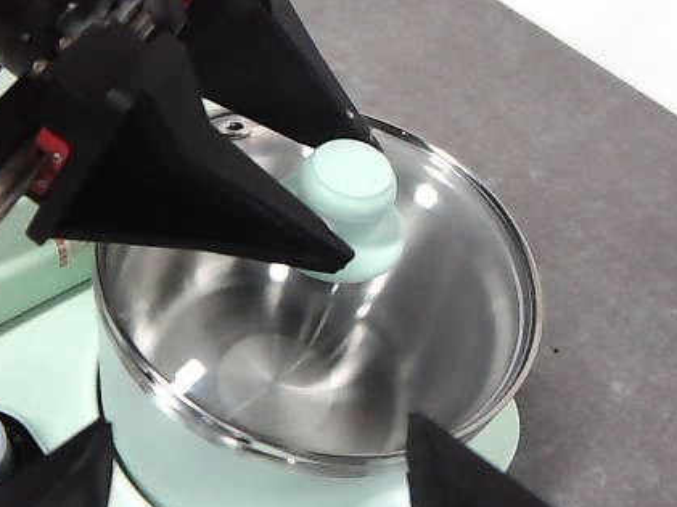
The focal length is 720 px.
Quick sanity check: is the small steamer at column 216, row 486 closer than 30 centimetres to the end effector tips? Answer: Yes
